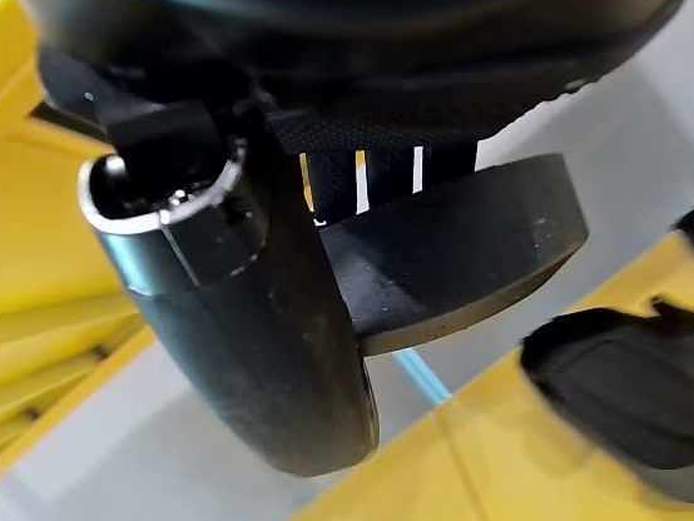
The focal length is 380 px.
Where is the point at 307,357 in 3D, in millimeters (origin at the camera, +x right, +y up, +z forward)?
(-7, -17, 65)

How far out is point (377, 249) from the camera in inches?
3.10

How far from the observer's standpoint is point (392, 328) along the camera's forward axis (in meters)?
0.073

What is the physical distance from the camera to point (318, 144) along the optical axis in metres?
0.065

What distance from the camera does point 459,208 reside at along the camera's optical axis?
8.1 cm

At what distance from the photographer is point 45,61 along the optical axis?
5.0 cm

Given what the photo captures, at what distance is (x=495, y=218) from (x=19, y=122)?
0.142 m

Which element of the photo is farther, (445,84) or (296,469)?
(296,469)

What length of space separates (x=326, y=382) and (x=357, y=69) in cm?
5.1

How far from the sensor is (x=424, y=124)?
0.206ft

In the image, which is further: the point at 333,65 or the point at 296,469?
the point at 296,469

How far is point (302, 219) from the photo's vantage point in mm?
62

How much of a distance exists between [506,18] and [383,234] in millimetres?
42

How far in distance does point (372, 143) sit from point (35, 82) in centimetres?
11.3

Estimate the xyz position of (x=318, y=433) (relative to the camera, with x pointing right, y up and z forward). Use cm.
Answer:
(-0.6, -3.6, 7.6)

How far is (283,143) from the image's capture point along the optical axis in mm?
63

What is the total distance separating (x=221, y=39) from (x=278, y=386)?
53 mm

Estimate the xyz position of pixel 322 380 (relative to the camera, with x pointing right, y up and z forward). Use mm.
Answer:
(-5, -22, 69)

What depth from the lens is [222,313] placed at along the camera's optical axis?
0.058 metres

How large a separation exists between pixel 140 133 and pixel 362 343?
5.0cm
